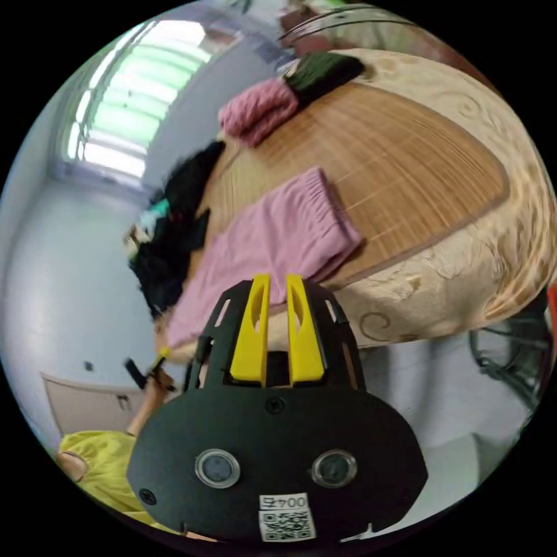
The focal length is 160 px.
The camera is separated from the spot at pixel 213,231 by 21 inches.
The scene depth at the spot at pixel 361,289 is 7 inches.
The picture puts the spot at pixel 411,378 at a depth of 17 inches.
